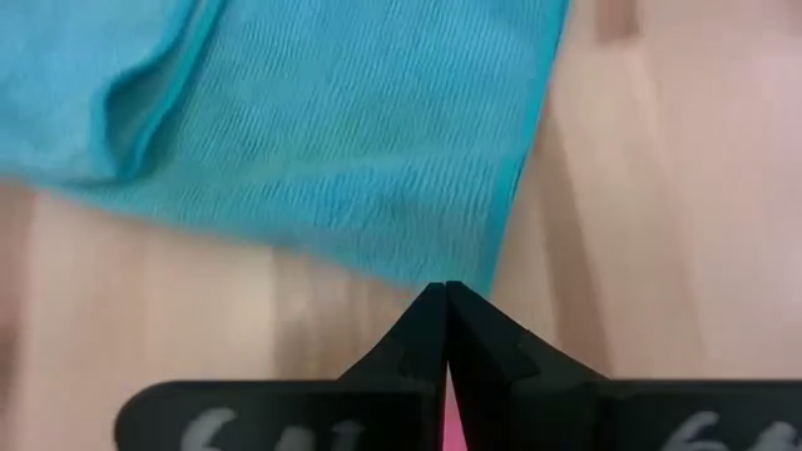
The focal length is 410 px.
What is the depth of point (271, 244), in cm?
13.4
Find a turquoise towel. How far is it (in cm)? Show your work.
Location: (338, 148)
Opposite edges: (151, 59), (527, 152)
Apparent size = √((527 − 151)² + (152 − 59)²) = 387 px
Actual size ≈ 14.0 cm
Distance from the camera = focal length × actual size / apparent size = 410 × 14.0 / 387 = 14.8 cm
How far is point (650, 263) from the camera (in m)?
0.130
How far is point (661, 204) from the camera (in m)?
0.133
